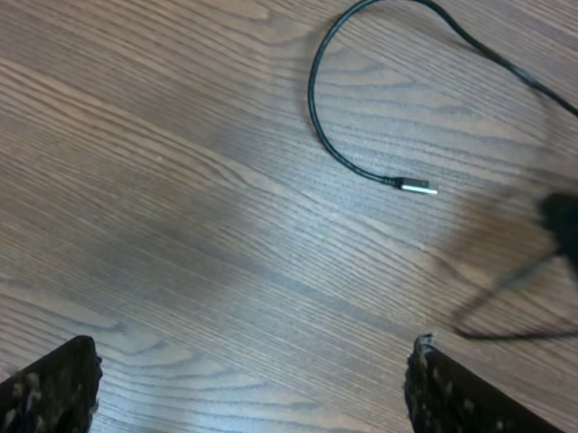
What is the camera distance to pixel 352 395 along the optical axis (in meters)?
0.373

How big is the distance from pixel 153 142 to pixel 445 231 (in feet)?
0.836

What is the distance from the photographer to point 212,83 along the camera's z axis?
0.338m

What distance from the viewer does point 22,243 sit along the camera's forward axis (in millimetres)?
330

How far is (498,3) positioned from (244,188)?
0.260 metres

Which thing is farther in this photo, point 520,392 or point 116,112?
point 520,392

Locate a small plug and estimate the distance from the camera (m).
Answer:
[423, 189], 0.366 m

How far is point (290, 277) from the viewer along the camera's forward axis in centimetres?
35.8

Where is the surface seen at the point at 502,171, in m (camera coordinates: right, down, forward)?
(0.180, -0.039, 0.373)

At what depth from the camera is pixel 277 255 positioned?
35.5 cm

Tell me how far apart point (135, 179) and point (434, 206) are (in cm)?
24.8

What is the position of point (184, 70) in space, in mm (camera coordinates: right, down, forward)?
(-84, -117, 335)

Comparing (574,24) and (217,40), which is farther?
(574,24)

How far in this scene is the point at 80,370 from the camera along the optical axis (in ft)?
0.280

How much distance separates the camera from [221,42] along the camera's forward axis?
1.106 feet

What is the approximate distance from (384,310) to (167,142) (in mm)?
229

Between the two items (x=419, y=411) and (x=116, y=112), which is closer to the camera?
(x=419, y=411)

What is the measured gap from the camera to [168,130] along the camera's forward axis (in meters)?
0.337
